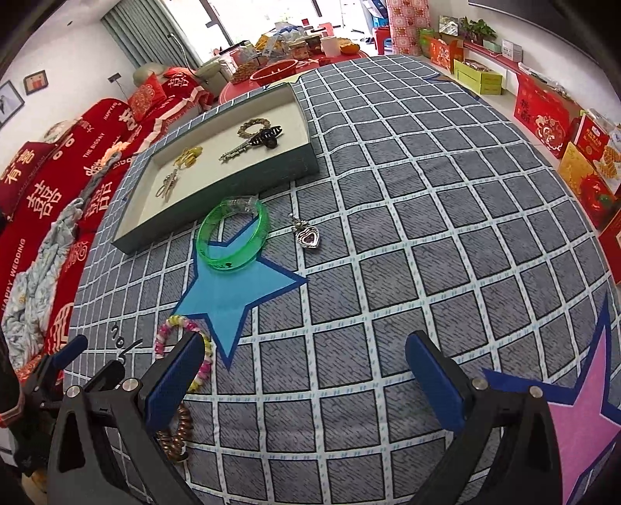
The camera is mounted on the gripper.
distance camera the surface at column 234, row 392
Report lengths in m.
0.150 metres

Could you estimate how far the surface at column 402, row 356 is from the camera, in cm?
12.8 centimetres

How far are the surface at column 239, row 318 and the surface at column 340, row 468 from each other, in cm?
13.1 centimetres

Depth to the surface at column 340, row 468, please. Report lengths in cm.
10.6 centimetres

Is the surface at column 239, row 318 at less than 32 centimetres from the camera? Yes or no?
yes

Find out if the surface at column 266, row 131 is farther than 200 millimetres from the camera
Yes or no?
yes

